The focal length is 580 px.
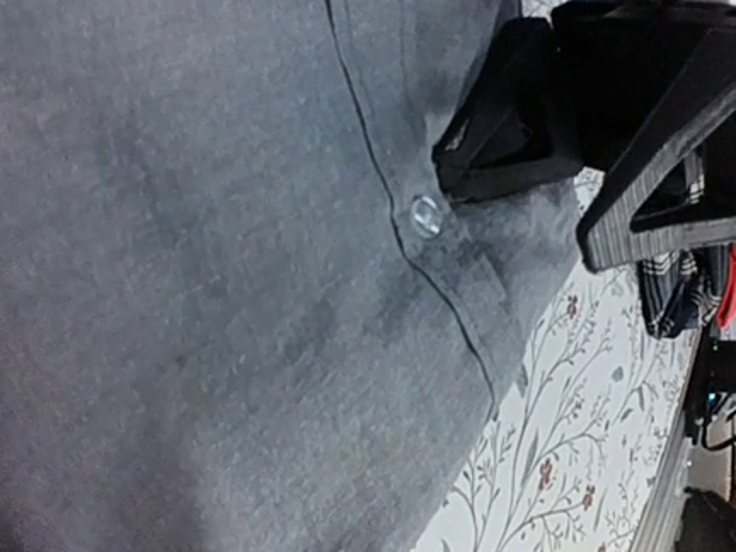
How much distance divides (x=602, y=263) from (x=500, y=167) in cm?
7.2

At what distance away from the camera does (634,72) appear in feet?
0.59

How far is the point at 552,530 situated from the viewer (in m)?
0.28

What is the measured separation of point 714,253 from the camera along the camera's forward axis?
41.5 cm

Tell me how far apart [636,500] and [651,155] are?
14.32 inches

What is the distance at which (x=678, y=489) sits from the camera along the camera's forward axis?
500 millimetres

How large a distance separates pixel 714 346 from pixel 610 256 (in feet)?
1.80

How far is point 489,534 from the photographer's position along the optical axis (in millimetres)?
229

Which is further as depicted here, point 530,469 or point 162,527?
point 530,469

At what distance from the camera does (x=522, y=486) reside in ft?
0.82

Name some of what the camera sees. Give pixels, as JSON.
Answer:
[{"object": "grey cloth", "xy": [149, 229]}]

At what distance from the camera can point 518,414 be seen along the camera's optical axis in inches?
9.68

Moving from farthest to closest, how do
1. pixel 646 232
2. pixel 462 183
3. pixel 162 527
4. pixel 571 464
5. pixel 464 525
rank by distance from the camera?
pixel 571 464
pixel 464 525
pixel 462 183
pixel 646 232
pixel 162 527

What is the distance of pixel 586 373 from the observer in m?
0.31

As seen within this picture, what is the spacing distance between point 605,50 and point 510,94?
3.9cm

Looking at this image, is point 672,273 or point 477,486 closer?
point 477,486

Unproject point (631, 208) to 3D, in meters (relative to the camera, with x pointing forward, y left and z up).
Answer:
(0.133, -0.065, 0.016)

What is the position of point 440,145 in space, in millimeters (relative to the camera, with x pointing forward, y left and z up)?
(186, -23, 43)
